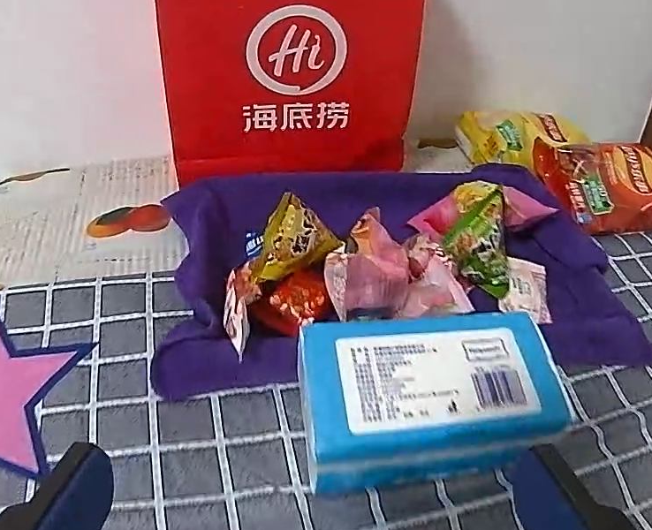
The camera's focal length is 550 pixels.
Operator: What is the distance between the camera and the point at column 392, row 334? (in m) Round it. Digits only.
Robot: 0.32
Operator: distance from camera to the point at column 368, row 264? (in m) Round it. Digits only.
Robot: 0.34
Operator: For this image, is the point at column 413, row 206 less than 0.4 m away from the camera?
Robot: nope
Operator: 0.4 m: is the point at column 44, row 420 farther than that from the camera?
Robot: nope
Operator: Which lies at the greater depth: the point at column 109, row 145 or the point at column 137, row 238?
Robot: point at column 109, row 145
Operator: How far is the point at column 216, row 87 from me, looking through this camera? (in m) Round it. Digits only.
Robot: 0.44
